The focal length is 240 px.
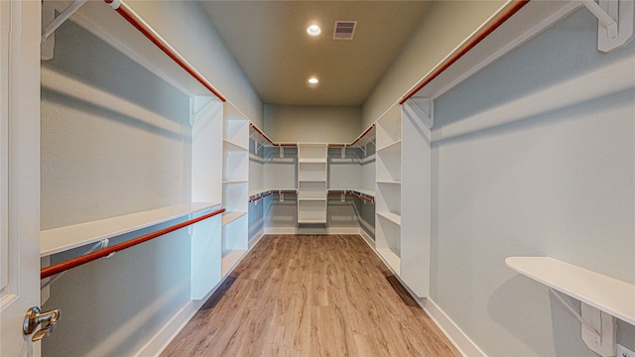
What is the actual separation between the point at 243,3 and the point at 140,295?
2.30 metres

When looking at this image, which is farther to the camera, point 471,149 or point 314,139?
point 314,139

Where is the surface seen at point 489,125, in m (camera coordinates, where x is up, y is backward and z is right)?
(0.30, -1.38, 0.98)

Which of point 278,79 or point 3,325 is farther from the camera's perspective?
point 278,79

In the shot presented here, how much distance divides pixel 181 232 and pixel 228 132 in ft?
4.02

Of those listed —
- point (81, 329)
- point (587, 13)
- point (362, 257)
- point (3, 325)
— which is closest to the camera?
point (3, 325)

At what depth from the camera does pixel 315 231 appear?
479 centimetres

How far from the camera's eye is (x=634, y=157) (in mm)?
771

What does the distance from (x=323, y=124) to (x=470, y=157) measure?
3524 millimetres

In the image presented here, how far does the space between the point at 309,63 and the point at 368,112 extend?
61.2 inches

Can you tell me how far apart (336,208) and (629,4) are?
4298 mm

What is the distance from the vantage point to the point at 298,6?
2.08 metres

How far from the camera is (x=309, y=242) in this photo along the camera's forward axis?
4227 millimetres

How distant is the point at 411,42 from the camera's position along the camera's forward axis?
8.01 feet

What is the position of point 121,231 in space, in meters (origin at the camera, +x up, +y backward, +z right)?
(-0.21, -0.96, -0.78)

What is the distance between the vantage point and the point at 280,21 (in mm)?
2271

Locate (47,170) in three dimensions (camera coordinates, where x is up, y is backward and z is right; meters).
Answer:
(0.03, -0.92, -1.03)

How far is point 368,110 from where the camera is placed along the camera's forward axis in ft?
13.9

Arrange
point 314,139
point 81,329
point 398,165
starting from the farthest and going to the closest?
1. point 314,139
2. point 398,165
3. point 81,329

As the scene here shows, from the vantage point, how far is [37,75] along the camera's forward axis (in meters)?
0.56

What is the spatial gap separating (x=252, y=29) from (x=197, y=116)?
1.13 m

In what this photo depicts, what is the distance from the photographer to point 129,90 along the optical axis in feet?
4.33

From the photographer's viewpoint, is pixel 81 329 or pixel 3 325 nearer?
pixel 3 325
